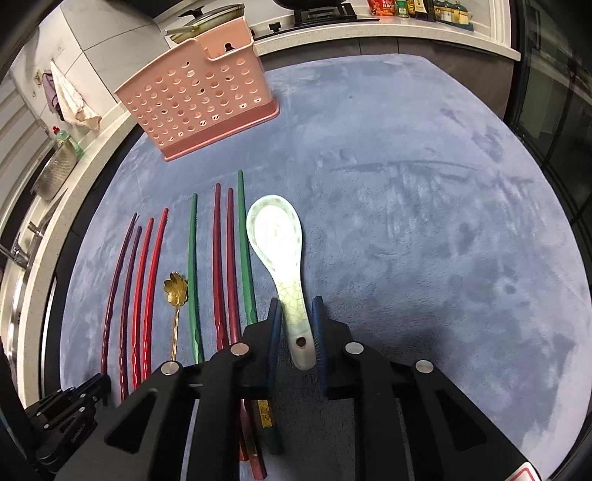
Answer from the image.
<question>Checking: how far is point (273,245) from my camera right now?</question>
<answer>Close to 15.8 centimeters.</answer>
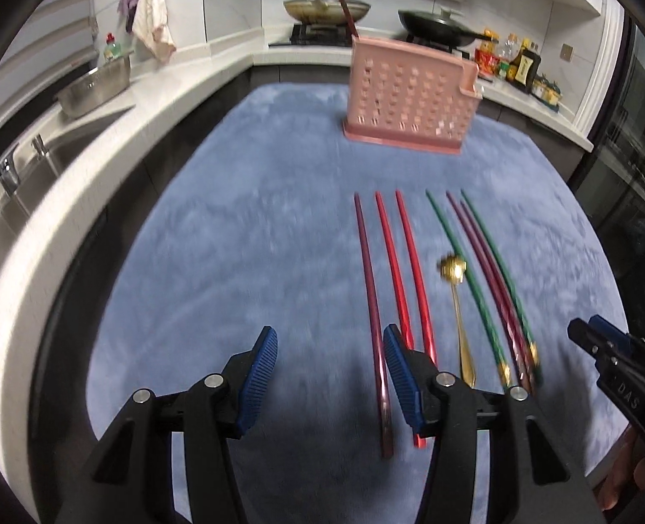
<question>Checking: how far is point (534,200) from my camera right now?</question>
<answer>Close to 29.4 centimeters.</answer>
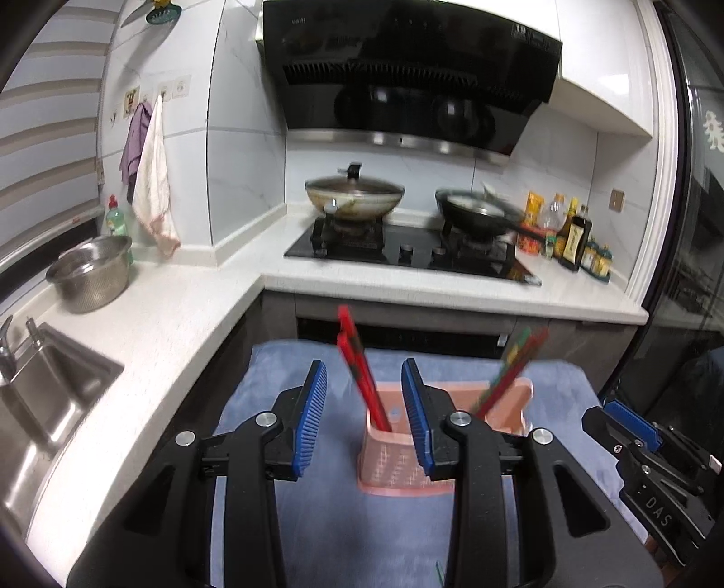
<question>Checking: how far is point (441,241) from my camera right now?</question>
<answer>Close to 95.5 centimeters.</answer>
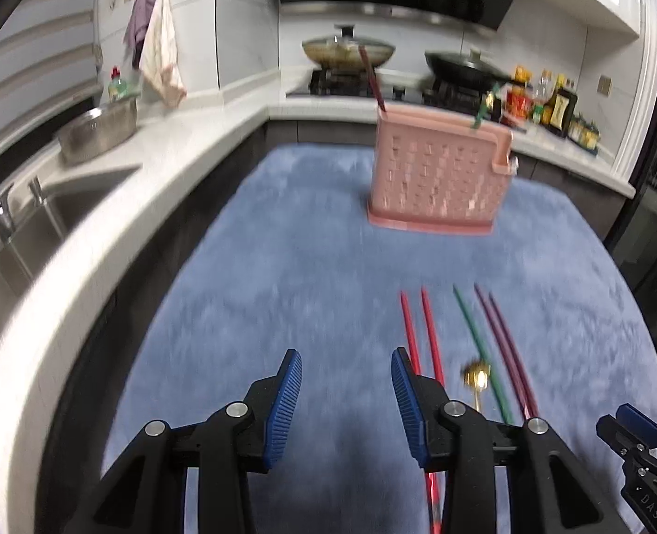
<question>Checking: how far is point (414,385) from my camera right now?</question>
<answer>Close to 8.7 centimeters.</answer>
